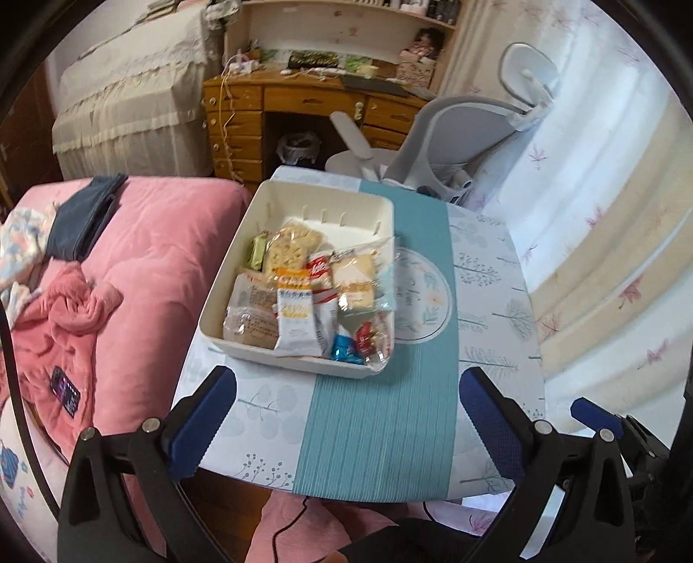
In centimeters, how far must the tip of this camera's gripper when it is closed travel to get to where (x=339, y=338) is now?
22.4

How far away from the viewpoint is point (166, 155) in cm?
113.1

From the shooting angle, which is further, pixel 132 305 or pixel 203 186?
pixel 203 186

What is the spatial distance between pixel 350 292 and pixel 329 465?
250mm

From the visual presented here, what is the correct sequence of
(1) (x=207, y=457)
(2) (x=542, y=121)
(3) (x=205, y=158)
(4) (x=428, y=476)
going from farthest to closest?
(3) (x=205, y=158) → (2) (x=542, y=121) → (4) (x=428, y=476) → (1) (x=207, y=457)

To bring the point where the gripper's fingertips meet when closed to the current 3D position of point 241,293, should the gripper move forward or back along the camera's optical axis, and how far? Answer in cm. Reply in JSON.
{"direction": "forward", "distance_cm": 21.8}

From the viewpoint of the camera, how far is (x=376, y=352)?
0.338 m

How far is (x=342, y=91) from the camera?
95.6 centimetres

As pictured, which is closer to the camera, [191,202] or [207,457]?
[207,457]

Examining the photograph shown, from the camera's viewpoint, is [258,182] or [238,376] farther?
[258,182]

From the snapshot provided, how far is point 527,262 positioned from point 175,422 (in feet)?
2.374

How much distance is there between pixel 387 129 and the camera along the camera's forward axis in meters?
1.110

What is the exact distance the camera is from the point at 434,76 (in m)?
1.072

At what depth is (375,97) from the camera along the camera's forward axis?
963 millimetres

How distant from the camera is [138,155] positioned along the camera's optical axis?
1089mm

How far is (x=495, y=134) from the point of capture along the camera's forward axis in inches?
25.13

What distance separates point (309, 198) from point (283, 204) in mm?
57

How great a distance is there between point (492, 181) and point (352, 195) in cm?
68.2

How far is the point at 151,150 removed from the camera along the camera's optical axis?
108.5 centimetres

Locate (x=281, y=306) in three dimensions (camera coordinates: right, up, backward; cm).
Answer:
(-7.6, -1.6, -31.3)

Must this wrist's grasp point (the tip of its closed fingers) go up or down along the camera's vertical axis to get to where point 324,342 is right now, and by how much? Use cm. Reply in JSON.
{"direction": "down", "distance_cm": 2.6}

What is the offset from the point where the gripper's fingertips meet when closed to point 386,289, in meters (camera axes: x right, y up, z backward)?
(0.059, 0.041, -0.243)

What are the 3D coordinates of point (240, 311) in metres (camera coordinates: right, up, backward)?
(-0.137, -0.023, -0.330)

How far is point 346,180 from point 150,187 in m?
0.714

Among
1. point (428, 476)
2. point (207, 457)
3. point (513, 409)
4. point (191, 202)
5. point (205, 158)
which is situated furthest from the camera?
point (205, 158)

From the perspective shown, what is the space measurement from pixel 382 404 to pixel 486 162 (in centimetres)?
87.6

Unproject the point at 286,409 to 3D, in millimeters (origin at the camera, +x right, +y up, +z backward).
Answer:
(-83, -163, -345)
